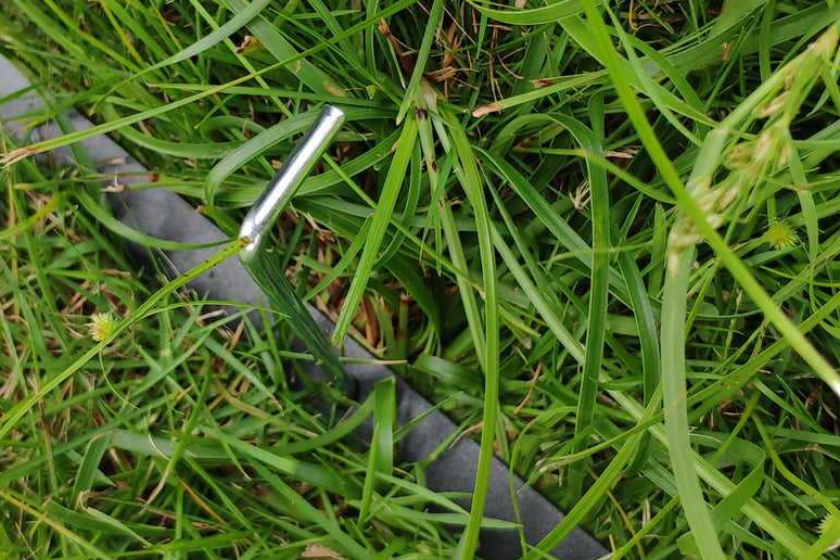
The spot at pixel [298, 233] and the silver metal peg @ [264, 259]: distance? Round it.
0.07 m

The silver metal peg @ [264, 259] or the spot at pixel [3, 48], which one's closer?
the silver metal peg @ [264, 259]

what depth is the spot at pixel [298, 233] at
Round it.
0.43 m

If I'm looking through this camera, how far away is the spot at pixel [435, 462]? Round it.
0.43 m

